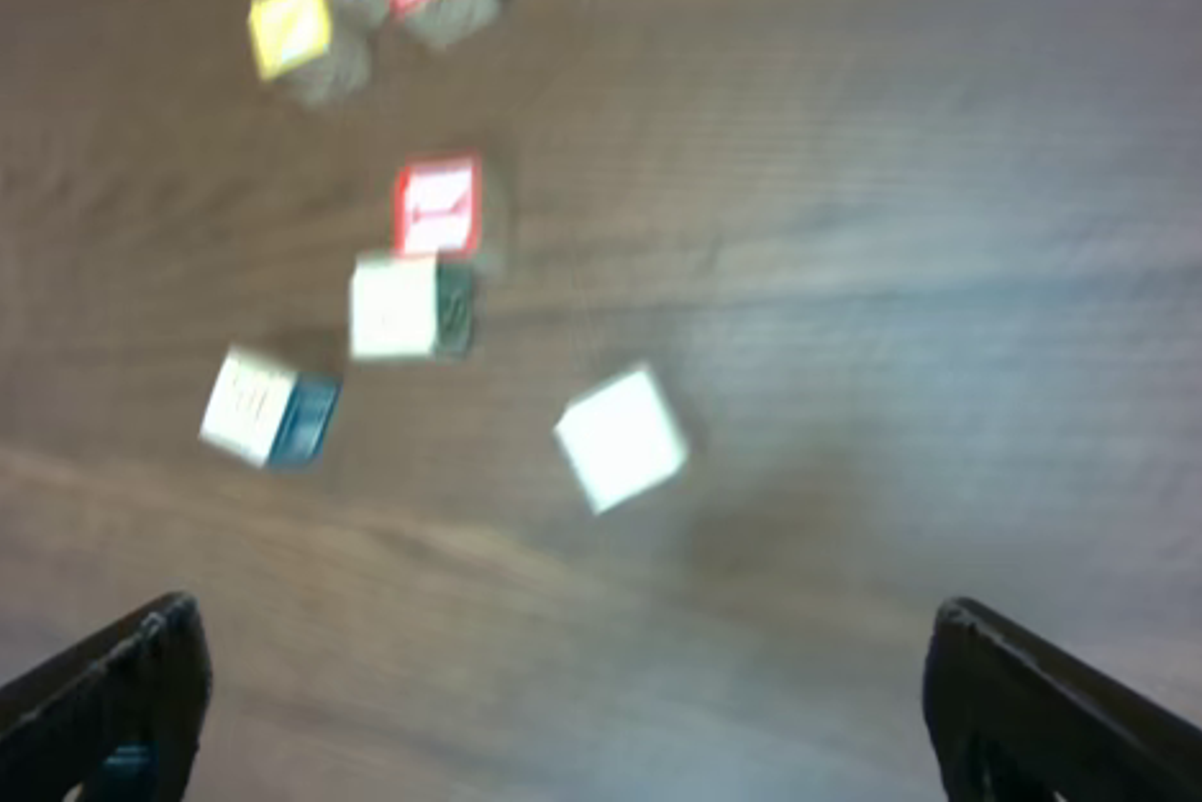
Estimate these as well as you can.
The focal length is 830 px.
Q1. Camera-to-block at (x=270, y=408) range? A rough figure will do. Tell me briefly.
A1. Estimated at 0.28 m.

Q2. Not the length, the width: how wide is the block at (x=270, y=408)? A rough figure will do. Tell me briefly.
A2. Close to 0.04 m.

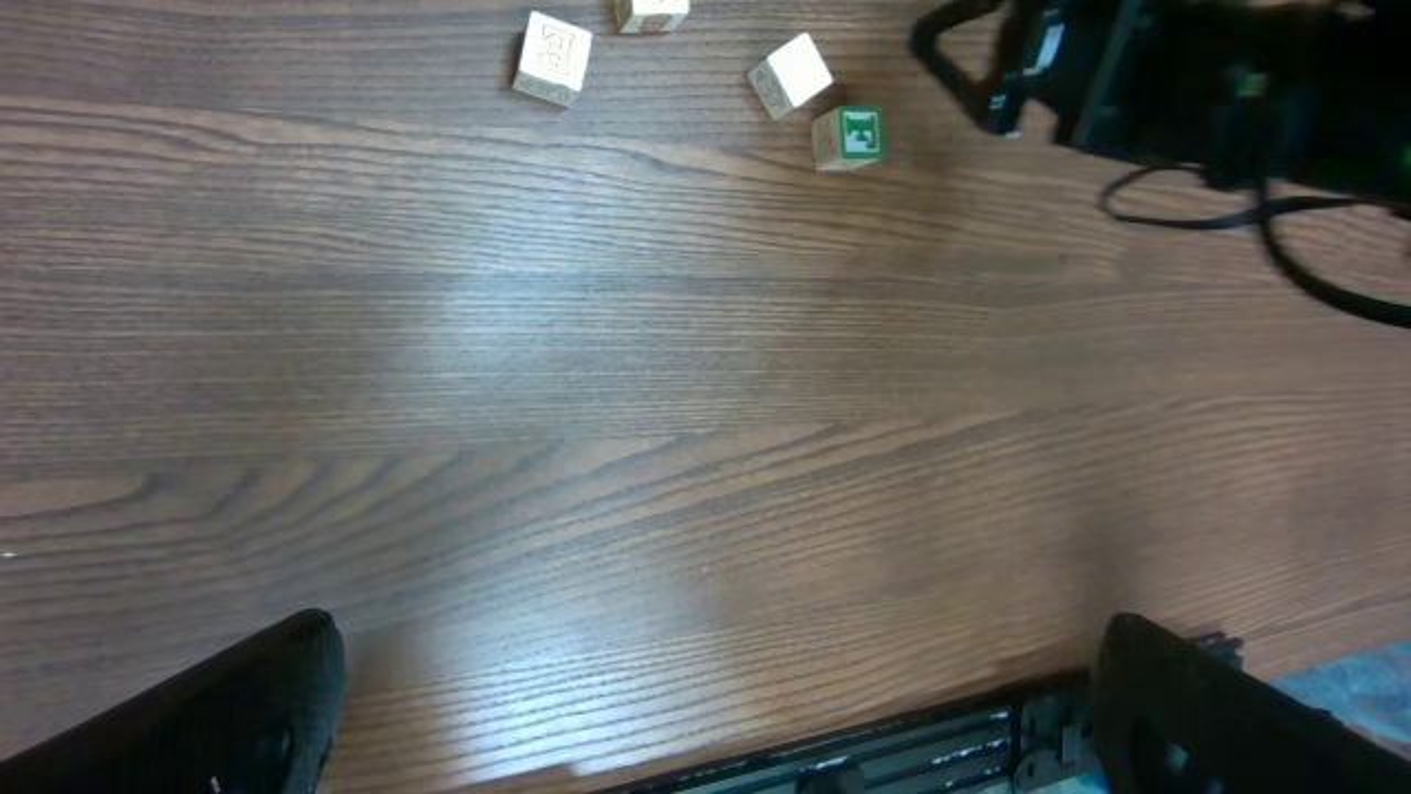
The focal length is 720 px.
Q3. Camera-to-green-faced cube at (x=849, y=131) range? A rough figure will do. Tell me briefly.
A3. Estimated at 0.40 m.

Q4. Not the length, the width: how wide is the green-faced cube at (x=849, y=131)? A rough figure will do. Tell me briefly.
A4. Close to 0.04 m.

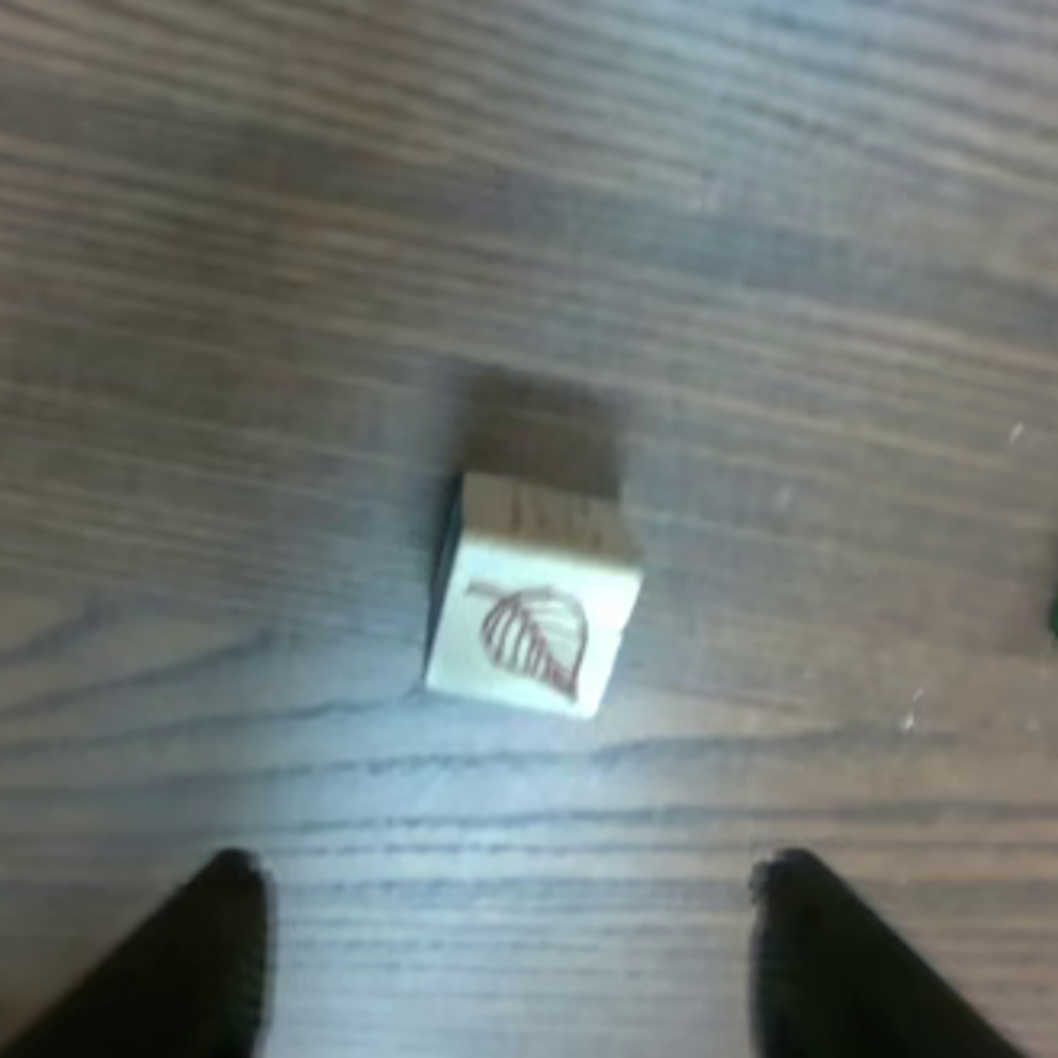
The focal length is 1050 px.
Q5. Camera-to-block at (x=541, y=574) range? A rough figure will do. Tell me briefly.
A5. Estimated at 0.17 m.

